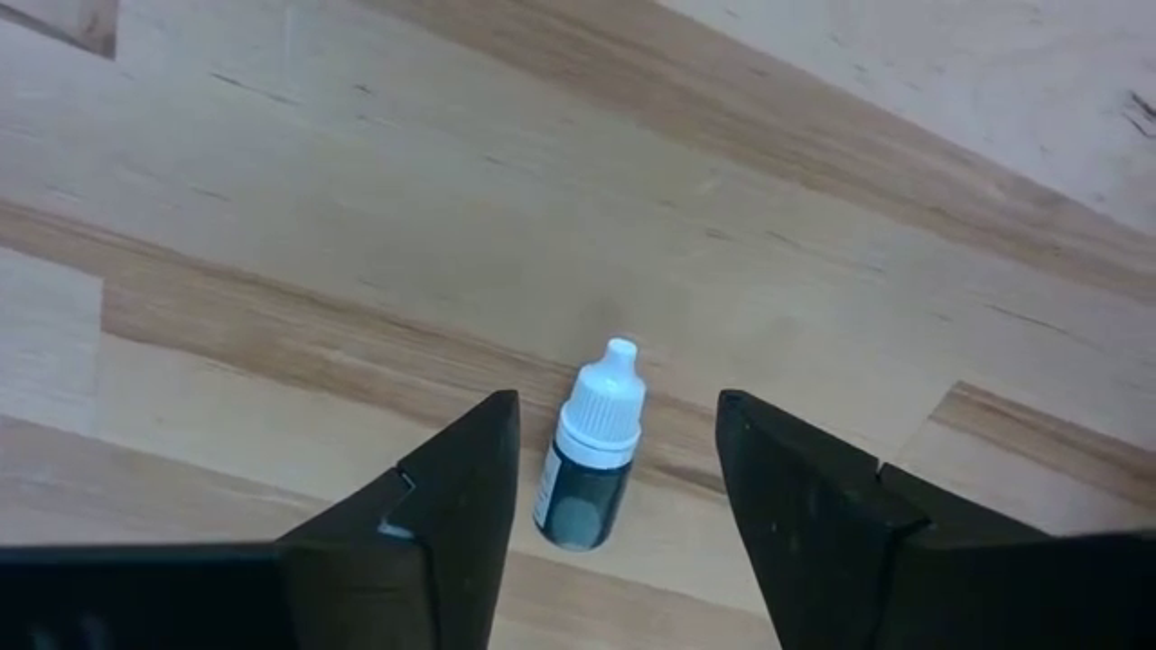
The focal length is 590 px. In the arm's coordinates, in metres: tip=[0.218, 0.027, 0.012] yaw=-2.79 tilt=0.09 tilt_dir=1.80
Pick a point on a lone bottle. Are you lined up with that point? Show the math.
Lone bottle: at (591, 472)
Spot straight below the gripper: (627, 388)
Gap right in the picture: about -0.007 m
Gap up in the picture: about -0.017 m
Picture right, in the arm's axes = (cos(yaw), sin(yaw)) = (cos(-2.79), sin(-2.79)) = (-0.939, -0.344)
Picture up, in the arm's axes = (-sin(yaw), cos(yaw)) = (0.344, -0.939)
Move = gap right * picture right + gap up * picture up = -0.007 * (-0.939, -0.344) + (-0.017) * (0.344, -0.939) = (0.001, 0.018) m
Goal = tip + move = (0.218, 0.027) + (0.001, 0.018) = (0.219, 0.045) m
Distance to move = sqrt(0.001^2 + 0.018^2) = 0.018 m
Lined up (within 0.02 m)? 0.018 < 0.02, so yes
